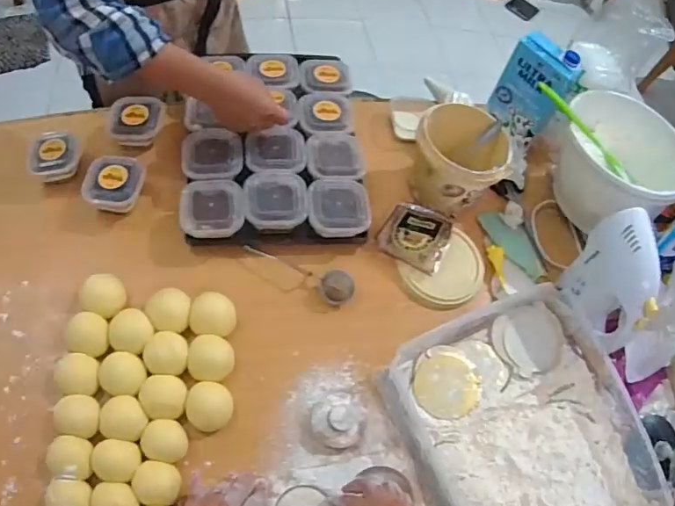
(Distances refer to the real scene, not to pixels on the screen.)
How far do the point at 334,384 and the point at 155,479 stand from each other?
238 mm

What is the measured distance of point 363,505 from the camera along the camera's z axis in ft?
1.601

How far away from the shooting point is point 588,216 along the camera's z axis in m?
0.704

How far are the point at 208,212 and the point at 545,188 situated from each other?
0.539 meters

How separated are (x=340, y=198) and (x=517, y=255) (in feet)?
0.880

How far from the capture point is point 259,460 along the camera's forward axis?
1.887 ft

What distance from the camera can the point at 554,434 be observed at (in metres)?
0.623

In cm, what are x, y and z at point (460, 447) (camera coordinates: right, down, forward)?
(14.9, 22.4, 59.7)

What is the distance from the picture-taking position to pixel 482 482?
57.1cm

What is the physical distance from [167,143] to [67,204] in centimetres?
17.7

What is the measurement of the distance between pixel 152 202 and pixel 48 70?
1.457 m

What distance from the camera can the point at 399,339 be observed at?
67.5cm

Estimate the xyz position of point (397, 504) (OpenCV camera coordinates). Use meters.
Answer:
(0.063, 0.243, 0.487)

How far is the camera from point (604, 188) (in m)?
0.650

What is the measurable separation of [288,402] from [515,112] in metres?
0.558

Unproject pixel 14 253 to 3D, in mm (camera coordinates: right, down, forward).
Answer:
(-432, -10, 637)

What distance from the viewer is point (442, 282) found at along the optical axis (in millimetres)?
707

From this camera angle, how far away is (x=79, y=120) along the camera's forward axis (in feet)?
2.477
